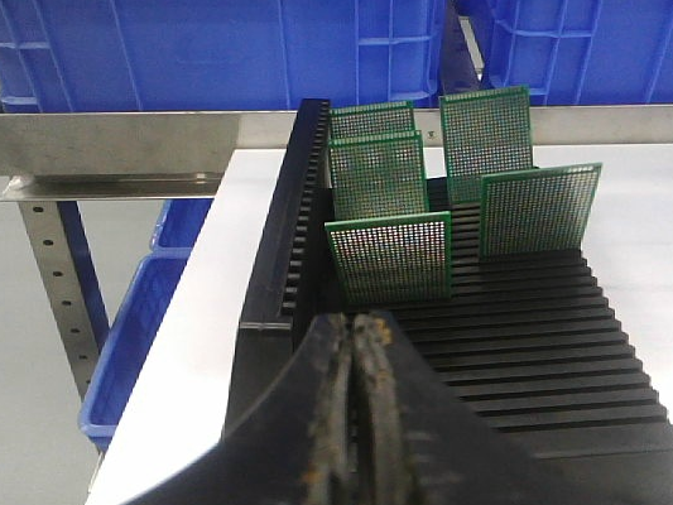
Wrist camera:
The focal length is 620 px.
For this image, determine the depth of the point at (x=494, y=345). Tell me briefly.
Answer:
Estimated at 31.4 centimeters.
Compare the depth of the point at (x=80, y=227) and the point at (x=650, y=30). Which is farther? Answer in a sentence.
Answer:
The point at (x=80, y=227) is the more distant one.
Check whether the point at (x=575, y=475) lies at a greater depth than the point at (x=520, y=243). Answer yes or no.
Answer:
No.
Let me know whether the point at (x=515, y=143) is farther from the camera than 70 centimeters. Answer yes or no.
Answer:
No.
